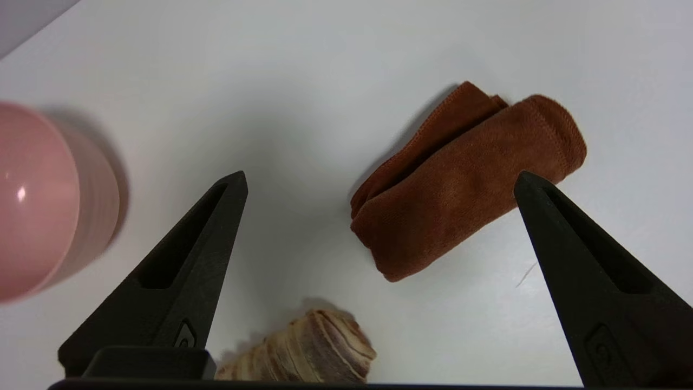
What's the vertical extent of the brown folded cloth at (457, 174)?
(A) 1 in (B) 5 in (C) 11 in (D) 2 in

D

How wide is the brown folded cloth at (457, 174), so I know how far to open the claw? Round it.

3 in

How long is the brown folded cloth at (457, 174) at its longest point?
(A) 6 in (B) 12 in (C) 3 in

A

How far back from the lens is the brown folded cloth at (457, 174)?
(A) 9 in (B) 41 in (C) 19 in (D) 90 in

A

